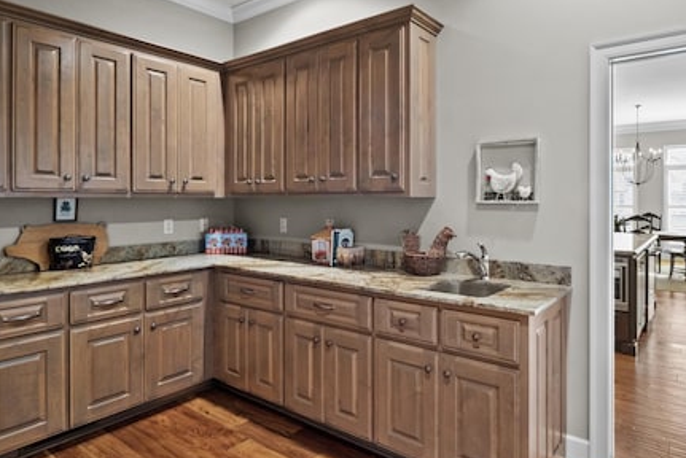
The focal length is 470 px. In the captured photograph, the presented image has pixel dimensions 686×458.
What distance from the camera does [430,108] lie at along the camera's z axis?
2814mm

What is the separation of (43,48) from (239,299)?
190 cm

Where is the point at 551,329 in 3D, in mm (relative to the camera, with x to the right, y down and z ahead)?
(1008, 482, 2199)

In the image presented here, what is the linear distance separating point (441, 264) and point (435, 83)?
112cm

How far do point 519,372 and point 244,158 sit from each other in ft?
8.34

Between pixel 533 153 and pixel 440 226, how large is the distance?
0.73m

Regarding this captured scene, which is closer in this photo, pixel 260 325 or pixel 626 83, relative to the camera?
pixel 260 325

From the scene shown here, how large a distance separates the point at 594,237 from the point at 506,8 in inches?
53.4

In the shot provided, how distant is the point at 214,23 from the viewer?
405cm

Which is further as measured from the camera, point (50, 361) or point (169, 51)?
point (169, 51)

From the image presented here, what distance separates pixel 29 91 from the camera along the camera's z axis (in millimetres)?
2809

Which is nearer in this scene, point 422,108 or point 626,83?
point 422,108

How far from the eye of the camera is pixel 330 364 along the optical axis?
8.72 ft

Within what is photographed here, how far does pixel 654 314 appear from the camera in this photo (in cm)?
521

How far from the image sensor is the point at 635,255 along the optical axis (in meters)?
3.85

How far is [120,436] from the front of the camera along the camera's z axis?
2916 millimetres

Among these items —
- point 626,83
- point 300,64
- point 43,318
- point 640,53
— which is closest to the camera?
point 640,53

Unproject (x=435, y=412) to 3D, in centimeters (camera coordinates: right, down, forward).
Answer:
(44, 86, 222)

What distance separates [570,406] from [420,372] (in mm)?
860

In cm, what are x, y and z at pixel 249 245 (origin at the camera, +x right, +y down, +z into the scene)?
(-80, 14, 420)

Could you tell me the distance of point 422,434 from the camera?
2.27m

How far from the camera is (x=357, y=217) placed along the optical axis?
134 inches

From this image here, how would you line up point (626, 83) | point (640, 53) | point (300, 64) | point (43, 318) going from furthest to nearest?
point (626, 83), point (300, 64), point (43, 318), point (640, 53)
